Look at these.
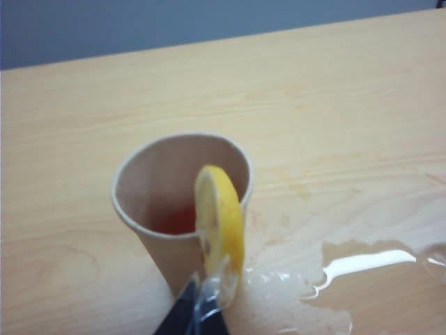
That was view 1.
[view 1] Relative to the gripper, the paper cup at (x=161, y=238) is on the left.
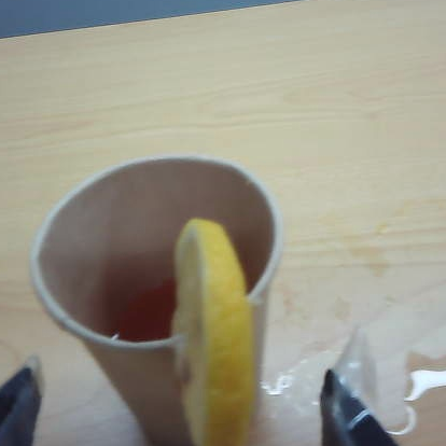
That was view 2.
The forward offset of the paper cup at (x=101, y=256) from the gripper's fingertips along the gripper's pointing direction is 0.07 meters.
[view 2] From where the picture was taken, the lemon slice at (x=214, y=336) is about 0.09 meters away.
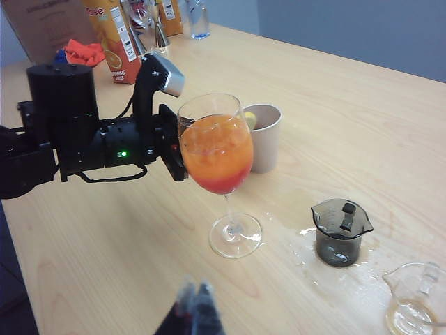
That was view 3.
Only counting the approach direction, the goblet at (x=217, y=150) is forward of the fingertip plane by 0.19 meters.
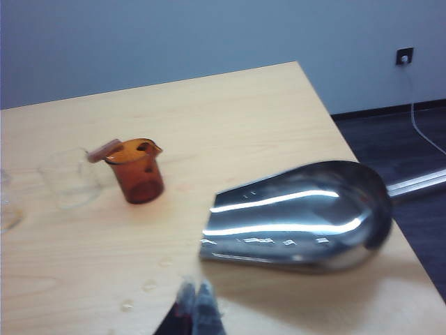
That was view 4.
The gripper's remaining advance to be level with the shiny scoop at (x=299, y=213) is 0.17 meters.
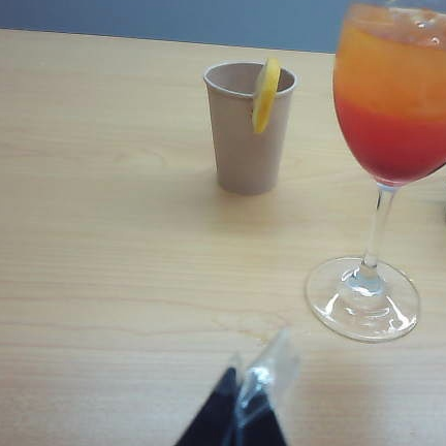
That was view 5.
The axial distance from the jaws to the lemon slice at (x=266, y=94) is 0.24 meters.
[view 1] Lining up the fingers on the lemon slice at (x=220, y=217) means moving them 0.01 meters right and 0.01 meters up.
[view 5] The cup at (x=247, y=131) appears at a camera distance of 0.35 meters.
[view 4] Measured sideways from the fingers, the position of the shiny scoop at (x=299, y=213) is 0.07 meters right.
